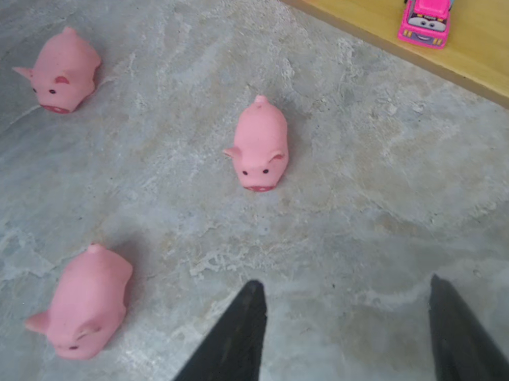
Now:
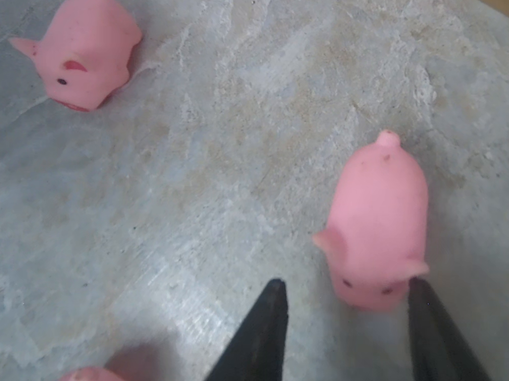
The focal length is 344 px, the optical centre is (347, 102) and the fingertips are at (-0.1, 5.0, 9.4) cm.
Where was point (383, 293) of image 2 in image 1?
[264, 173]
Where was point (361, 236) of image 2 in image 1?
[249, 147]
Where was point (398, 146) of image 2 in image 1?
[266, 96]
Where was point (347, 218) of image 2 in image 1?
[242, 140]
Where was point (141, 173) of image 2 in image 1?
[112, 145]
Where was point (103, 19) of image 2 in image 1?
[77, 50]
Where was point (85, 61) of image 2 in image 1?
[69, 76]
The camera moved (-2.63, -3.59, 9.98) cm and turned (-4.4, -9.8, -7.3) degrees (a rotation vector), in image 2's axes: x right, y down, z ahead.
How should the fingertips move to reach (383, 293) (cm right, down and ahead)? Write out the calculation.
In image 1: (264, 173)
Lens distortion: small
Without the rotation = (264, 173) rotated by (4.4, 9.8, 7.3) degrees = (319, 137)
Shift in y = 137 - 293 = -156 px
Pixels from centre = 137 - 102 = 35 px
Depth = (focal length * move down - pixels from centre * move ahead) / shift = (344 * (-3.59) - 35 * 9.98) / (-156) = (-1234.96 - 349.3) / (-156) = -1584.26 / (-156) = 10.2 cm
Right of the camera ≈ 1.1 cm
Down from the camera ≈ 5.4 cm
From the fingertips = (right, down, depth) - fingertips = (1.1, 5.4, 10.2) - (-0.1, 5.0, 9.4) = (1.2, 0.4, 0.8) cm
Between the fingers? yes
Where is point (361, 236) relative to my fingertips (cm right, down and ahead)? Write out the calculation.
In image 1: (249, 147)
Lens distortion: small
Without the rotation = (249, 147) rotated by (4.4, 9.8, 7.3) degrees = (307, 111)
Shift in y = 111 - 236 = -125 px
Pixels from centre = 111 - 102 = 9 px
Depth = (focal length * move down - pixels from centre * move ahead) / shift = (344 * (-3.59) - 9 * 9.98) / (-125) = (-1234.96 - 89.82) / (-125) = -1324.78 / (-125) = 10.6 cm
Right of the camera ≈ 0.4 cm
Down from the camera ≈ 3.9 cm
From the fingertips = (right, down, depth) - fingertips = (0.4, 3.9, 10.6) - (-0.1, 5.0, 9.4) = (0.5, -1.1, 1.2) cm
Between the fingers? no
